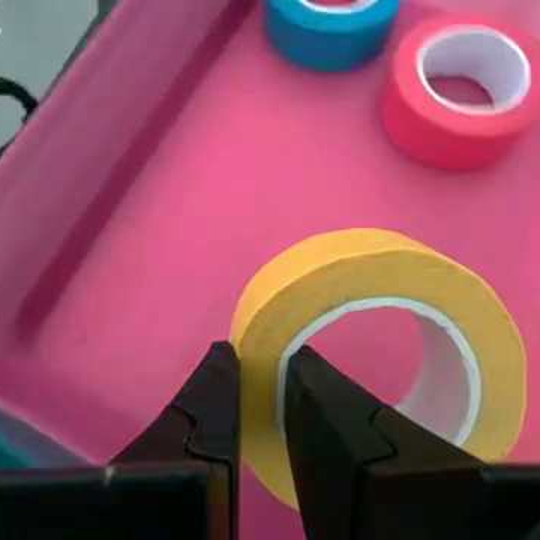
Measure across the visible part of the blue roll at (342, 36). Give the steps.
Real span ≈ 4.9 cm
Edge pixels: (269, 36), (386, 36)
Span in the image = 386 - 269 = 117 px
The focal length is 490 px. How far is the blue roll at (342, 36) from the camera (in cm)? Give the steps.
Depth = focal length × real span / span in the image = 490 × 4.9 / 117 = 20.5 cm
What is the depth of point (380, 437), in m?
0.064
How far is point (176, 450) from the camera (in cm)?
6.1
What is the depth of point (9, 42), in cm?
131.6
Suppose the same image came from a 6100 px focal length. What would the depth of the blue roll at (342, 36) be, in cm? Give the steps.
Depth = focal length × real span / span in the image = 6100 × 4.9 / 117 = 255.5 cm
